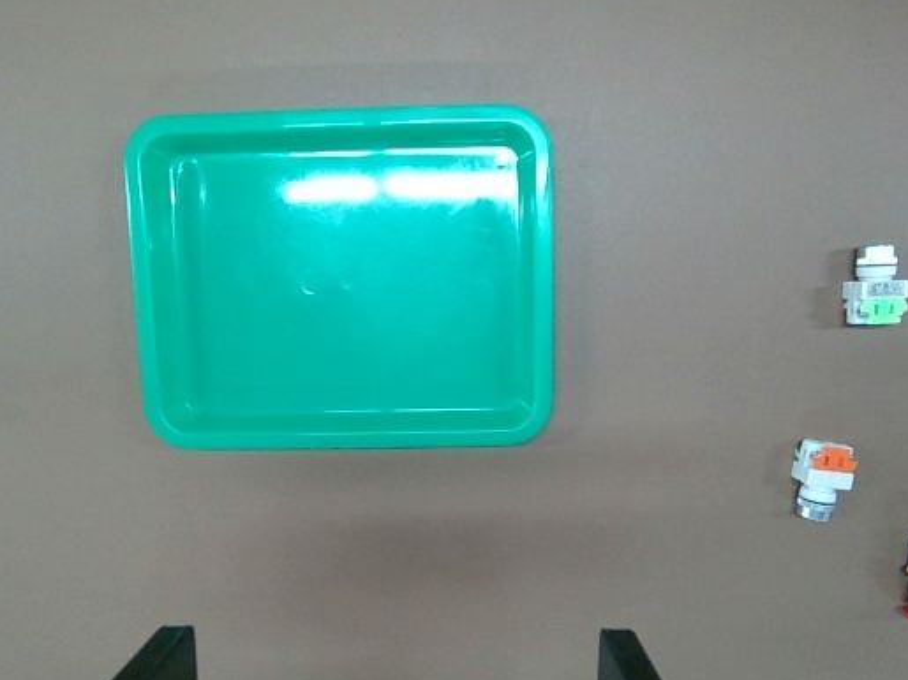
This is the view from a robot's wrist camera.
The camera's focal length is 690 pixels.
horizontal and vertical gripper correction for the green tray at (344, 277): 71 mm left and 117 mm up
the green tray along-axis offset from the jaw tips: 410 mm
